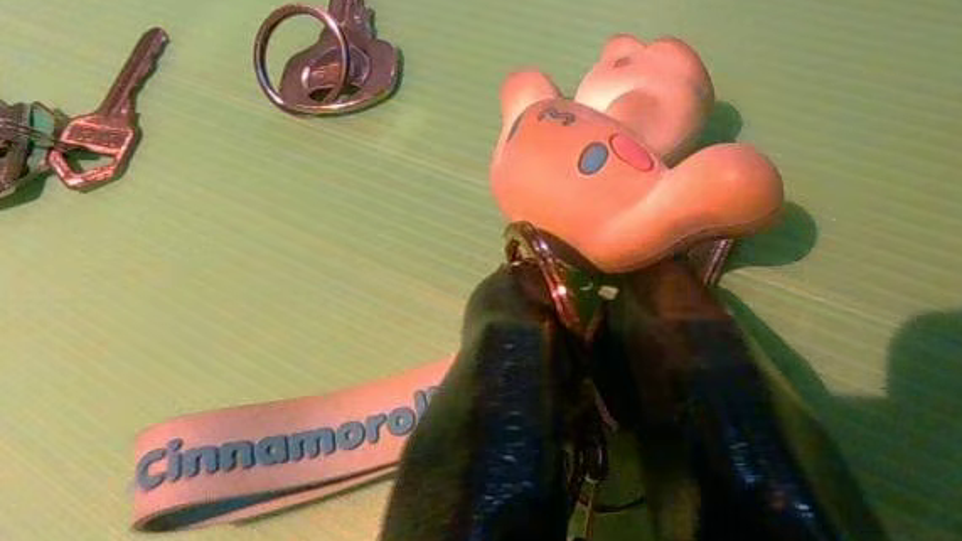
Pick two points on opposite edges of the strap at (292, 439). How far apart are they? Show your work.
Actual size: about 1.6 cm
Endpoints: (283, 400), (306, 501)
Apparent size = sqrt((306 - 283)^2 + (501 - 400)^2) = 104 px
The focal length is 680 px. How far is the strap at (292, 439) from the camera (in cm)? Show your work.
Distance from the camera = focal length * actual size / apparent size = 680 * 1.6 / 104 = 10.5 cm
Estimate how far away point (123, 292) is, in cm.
13.9
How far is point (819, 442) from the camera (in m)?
0.072
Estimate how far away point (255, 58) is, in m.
0.149
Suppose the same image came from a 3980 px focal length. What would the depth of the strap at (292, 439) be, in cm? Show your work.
Distance from the camera = focal length * actual size / apparent size = 3980 * 1.6 / 104 = 61.2 cm
